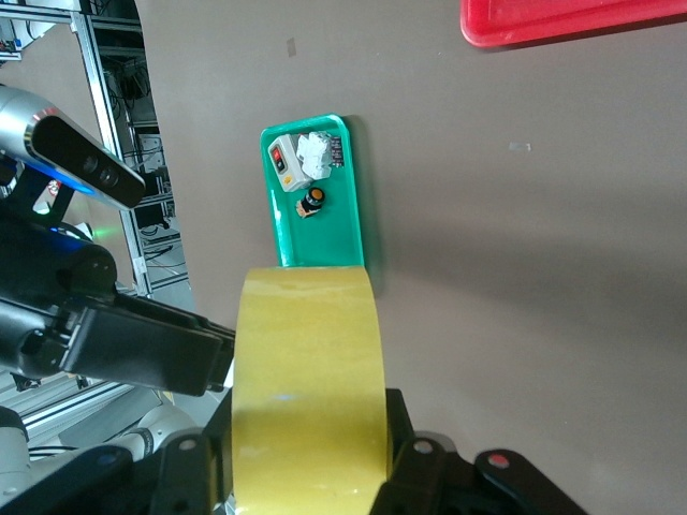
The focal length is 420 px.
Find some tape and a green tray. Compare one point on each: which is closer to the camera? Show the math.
Tape: at (308, 405), depth ≈ 13.1 cm
Green tray: at (325, 238), depth ≈ 83.9 cm
Comparison: 13.1 < 83.9
Answer: tape
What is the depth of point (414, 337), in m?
0.750
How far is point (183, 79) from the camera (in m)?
1.107
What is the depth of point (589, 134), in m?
0.466
